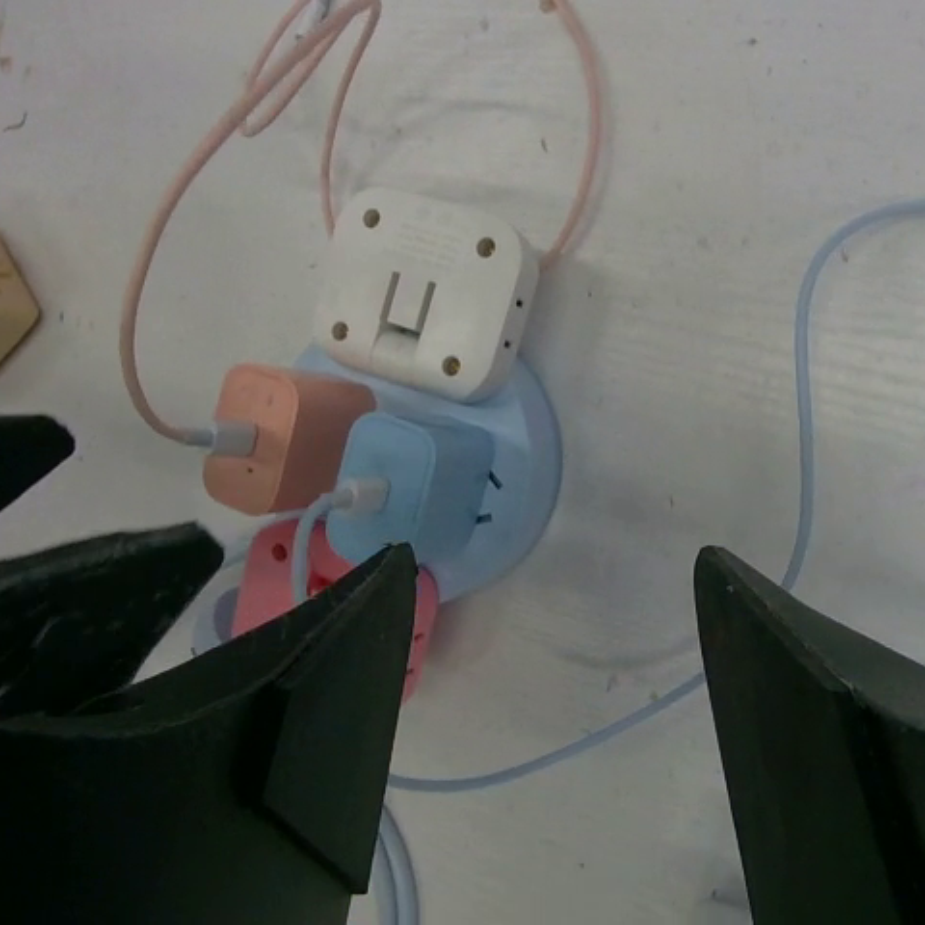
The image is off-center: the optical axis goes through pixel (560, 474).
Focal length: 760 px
**Question:** In the camera's frame, with x forward, y right, z down, what is the (x, y, z) position of the white adapter in cm?
**Answer:** [22.5, -3.8, -5.8]

**Question:** Tell me the coordinates of the blue plug in the camera's frame of reference, where the axes are x forward, y right, z down, in cm.
**Answer:** [20.0, -3.4, -0.3]

**Question:** Along the camera axes (x forward, y right, z down), how far is the pink charger from the camera in each direction? Give signed values in cm.
**Answer:** [24.9, -9.8, 4.1]

